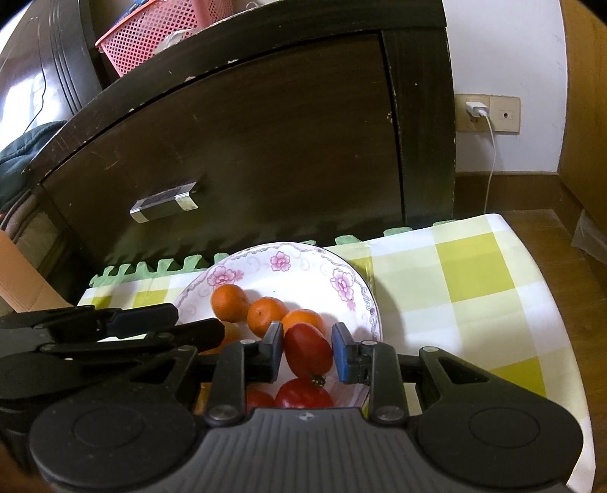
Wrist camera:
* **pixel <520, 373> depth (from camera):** 13.6cm
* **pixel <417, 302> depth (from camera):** 19.9cm
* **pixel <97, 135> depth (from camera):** 21.2cm
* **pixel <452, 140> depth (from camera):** 18.1cm
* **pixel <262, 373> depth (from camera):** 9.9cm
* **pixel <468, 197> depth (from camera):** 61.1cm
